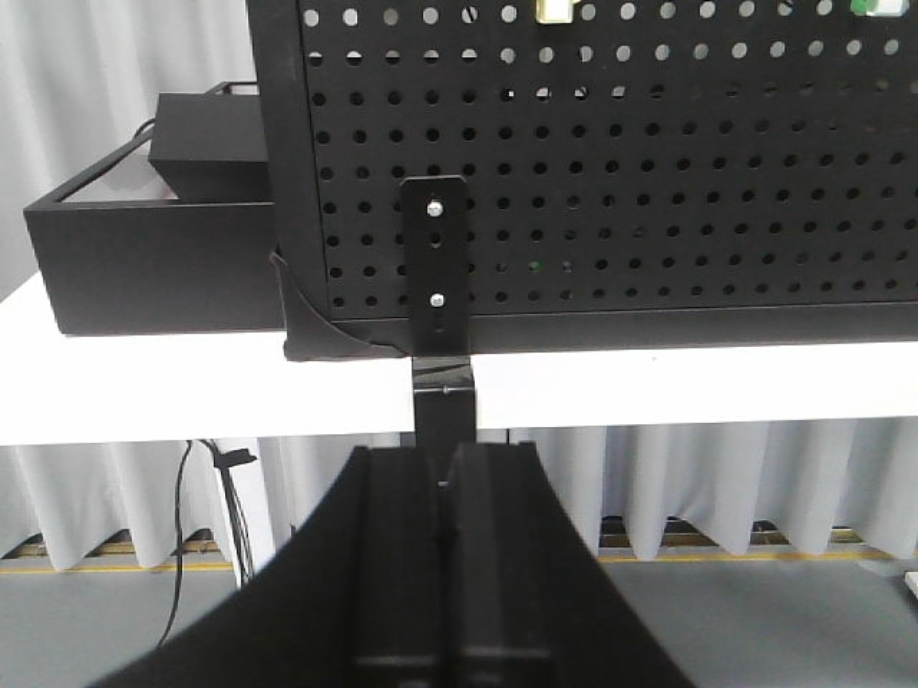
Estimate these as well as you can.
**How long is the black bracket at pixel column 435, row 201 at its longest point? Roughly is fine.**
13 cm.

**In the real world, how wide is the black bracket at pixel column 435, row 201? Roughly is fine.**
3 cm.

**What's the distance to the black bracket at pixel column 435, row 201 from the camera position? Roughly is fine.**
32 cm.

